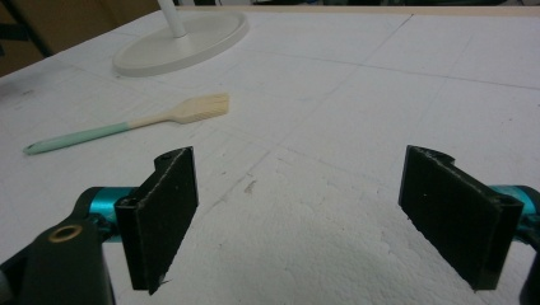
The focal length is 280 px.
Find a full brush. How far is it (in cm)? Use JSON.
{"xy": [134, 125], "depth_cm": 25.6}
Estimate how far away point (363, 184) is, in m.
0.15
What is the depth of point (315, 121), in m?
0.21
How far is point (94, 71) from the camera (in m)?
0.41
